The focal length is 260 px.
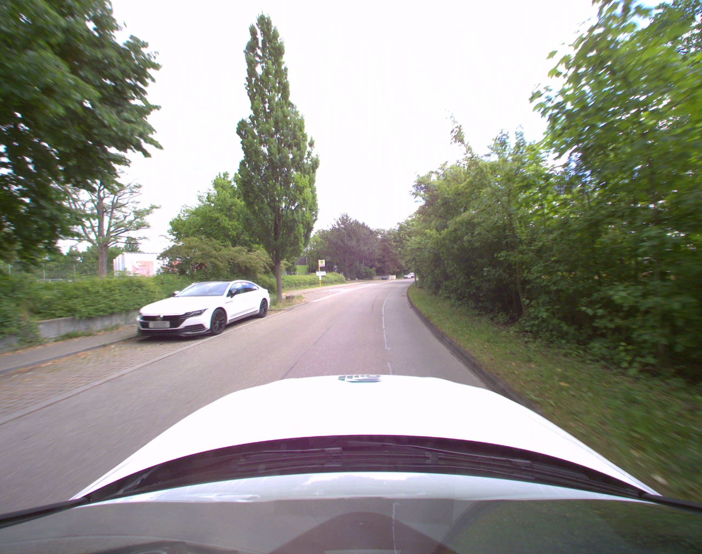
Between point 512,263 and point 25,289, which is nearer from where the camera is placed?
point 512,263

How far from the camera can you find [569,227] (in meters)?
4.19

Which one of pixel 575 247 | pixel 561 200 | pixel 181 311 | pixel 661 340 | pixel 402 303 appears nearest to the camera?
pixel 661 340

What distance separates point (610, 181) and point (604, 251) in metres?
1.57

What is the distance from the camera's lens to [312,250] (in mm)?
74699

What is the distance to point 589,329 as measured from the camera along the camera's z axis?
4.69 m

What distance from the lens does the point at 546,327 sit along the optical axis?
565 cm

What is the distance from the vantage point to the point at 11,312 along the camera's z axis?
544 cm

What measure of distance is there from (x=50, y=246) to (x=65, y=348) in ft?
9.55

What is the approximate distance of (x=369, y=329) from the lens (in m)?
7.53

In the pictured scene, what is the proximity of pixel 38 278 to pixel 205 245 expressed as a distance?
707cm

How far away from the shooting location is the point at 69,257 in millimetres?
7172

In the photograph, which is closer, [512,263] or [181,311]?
[512,263]

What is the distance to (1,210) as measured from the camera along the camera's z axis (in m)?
6.42

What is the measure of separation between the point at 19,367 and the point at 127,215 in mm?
35533

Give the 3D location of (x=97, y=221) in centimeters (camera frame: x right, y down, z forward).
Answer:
(-693, -143, 705)

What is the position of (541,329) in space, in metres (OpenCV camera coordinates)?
(3.98, 1.15, 5.63)

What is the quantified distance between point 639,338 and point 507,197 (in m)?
3.40

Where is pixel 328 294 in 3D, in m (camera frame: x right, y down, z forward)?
(-2.22, 1.51, 21.40)

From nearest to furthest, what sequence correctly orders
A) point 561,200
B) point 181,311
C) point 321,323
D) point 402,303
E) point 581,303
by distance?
point 581,303 < point 561,200 < point 181,311 < point 321,323 < point 402,303

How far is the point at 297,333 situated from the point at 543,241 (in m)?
5.75

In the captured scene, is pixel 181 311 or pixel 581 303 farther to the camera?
pixel 181 311

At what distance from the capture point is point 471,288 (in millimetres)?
8550
